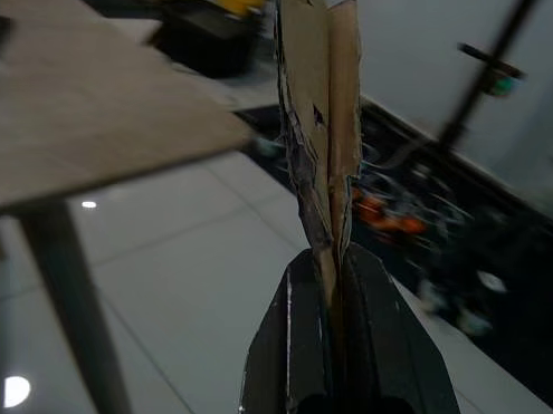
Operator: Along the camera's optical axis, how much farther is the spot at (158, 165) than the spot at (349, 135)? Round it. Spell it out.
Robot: eighteen centimetres
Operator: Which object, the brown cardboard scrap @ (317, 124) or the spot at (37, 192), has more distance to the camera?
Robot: the spot at (37, 192)
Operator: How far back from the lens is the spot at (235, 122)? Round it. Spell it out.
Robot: thirty-five centimetres
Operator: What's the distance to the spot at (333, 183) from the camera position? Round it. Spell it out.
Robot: eleven centimetres
